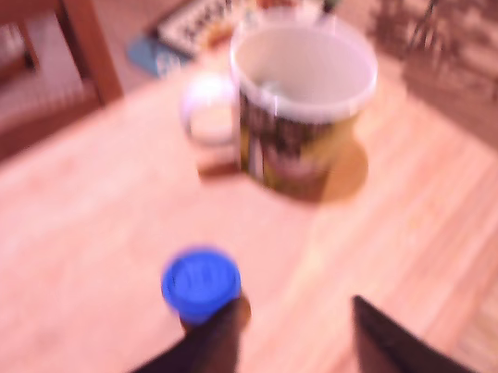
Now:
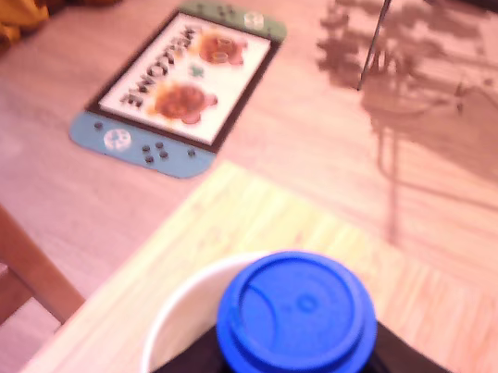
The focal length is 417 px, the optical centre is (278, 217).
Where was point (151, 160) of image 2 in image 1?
hidden
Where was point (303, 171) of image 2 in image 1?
hidden
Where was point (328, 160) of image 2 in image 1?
hidden
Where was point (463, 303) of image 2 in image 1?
[446, 128]
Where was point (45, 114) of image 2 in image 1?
[107, 29]
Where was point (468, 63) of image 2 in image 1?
out of view
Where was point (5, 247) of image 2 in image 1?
[98, 65]
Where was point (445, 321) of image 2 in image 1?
[430, 135]
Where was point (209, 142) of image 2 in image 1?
hidden
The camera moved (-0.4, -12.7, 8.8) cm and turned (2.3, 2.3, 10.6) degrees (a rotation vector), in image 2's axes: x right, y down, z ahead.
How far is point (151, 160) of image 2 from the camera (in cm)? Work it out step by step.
Same point in image 1: hidden, so can't triangulate
Depth ≈ 119.9 cm
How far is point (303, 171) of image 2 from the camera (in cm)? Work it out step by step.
Same point in image 1: hidden, so can't triangulate
Depth ≈ 124.2 cm
